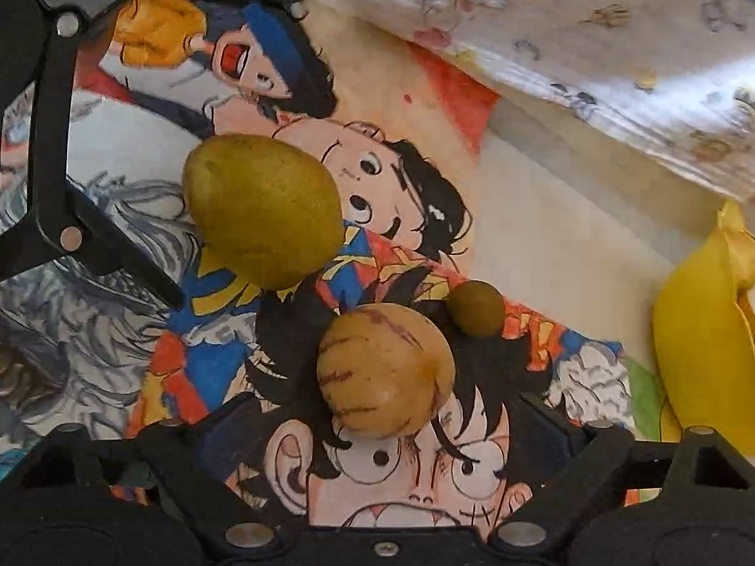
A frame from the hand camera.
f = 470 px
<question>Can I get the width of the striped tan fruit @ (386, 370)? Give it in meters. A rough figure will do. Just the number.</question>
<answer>0.05</answer>
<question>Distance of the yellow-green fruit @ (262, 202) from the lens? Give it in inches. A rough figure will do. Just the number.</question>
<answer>6</answer>
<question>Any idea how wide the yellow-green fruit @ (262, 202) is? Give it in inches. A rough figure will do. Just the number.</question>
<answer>2</answer>
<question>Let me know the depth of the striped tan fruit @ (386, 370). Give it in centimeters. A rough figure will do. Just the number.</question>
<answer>15</answer>
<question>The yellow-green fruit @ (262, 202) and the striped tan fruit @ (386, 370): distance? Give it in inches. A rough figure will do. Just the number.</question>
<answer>3</answer>
